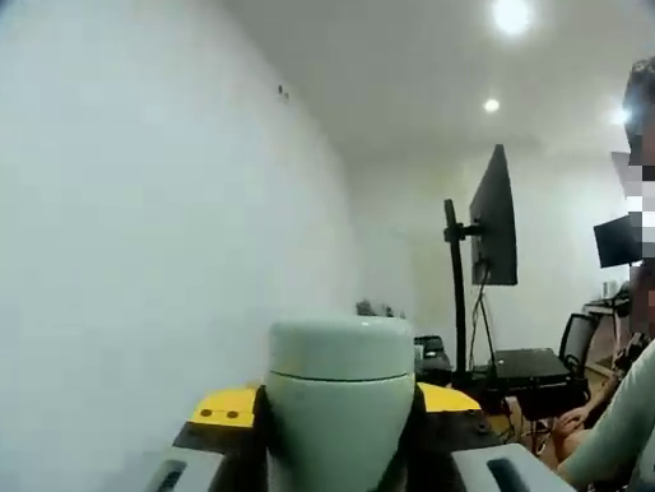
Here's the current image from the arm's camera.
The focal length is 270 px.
- depth at the upright cup at x=339, y=432 (m): 0.07
- the surface at x=493, y=326 distance from viewpoint (m): 2.01
- camera proximity the surface at x=427, y=295 vs the surface at x=251, y=370: surface at x=251, y=370
- the surface at x=428, y=87 depth (from camera) (m): 1.54
- the surface at x=274, y=144 or the surface at x=314, y=446 in front: surface at x=314, y=446
- range to the surface at x=291, y=185 (m): 1.37
